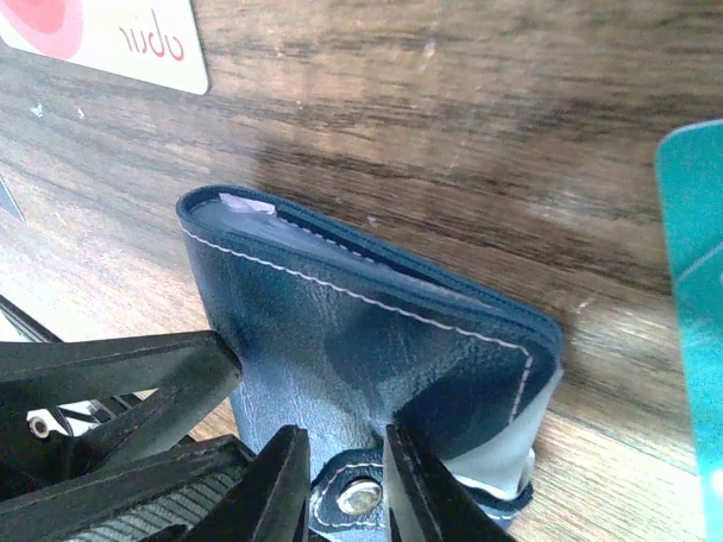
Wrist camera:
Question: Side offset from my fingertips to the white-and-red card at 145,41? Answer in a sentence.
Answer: The off-center distance of the white-and-red card at 145,41 from the gripper centerline is 0.041 metres to the left.

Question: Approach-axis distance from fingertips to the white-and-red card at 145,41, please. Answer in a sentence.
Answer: Moving straight along its axis, the tool tip reaches the level of the white-and-red card at 145,41 after 0.033 metres.

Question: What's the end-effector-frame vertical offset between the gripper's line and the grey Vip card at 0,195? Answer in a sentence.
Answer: In the wrist camera image, the vertical offset of the grey Vip card at 0,195 from the gripper's pointing line is 0.015 metres up.

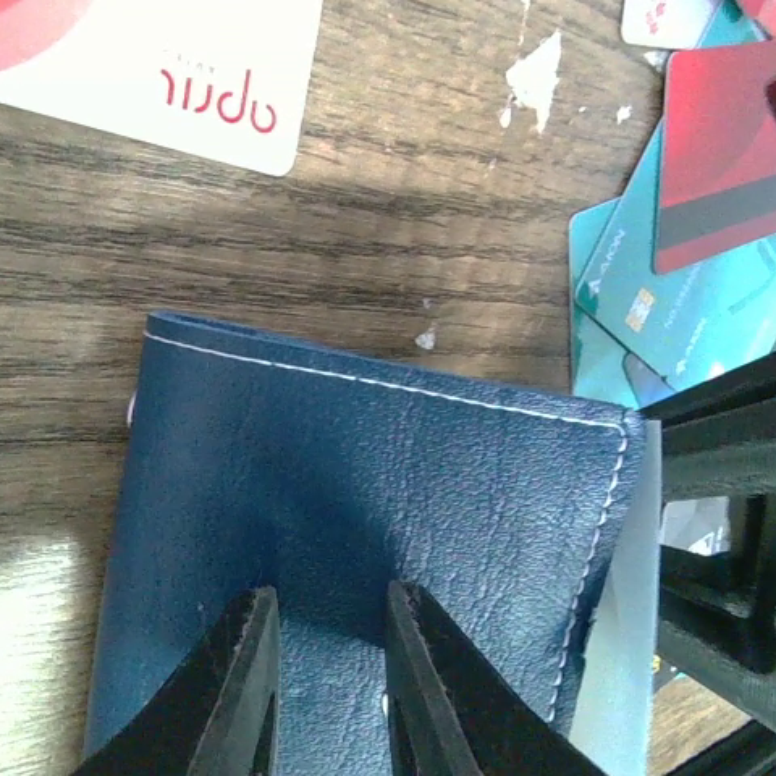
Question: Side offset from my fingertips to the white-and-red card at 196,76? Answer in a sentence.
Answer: The off-center distance of the white-and-red card at 196,76 from the gripper centerline is 0.021 metres to the left.

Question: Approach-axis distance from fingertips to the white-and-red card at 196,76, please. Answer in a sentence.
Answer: Moving straight along its axis, the tool tip reaches the level of the white-and-red card at 196,76 after 0.034 metres.

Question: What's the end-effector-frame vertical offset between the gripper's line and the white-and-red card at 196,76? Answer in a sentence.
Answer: In the wrist camera image, the vertical offset of the white-and-red card at 196,76 from the gripper's pointing line is 0.075 metres up.

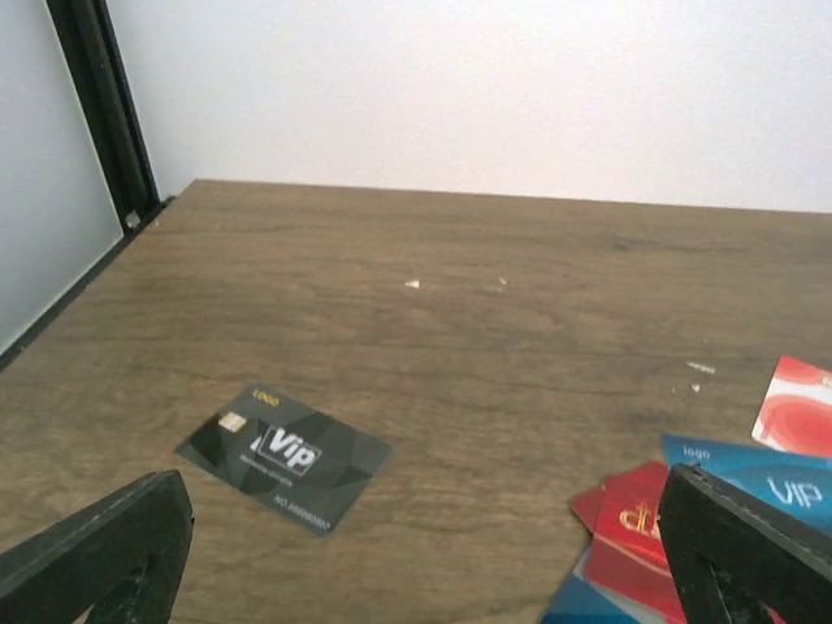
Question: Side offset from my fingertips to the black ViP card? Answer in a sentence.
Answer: The off-center distance of the black ViP card from the gripper centerline is 0.058 metres to the left.

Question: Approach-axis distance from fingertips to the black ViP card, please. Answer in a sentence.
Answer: Moving straight along its axis, the tool tip reaches the level of the black ViP card after 0.109 metres.

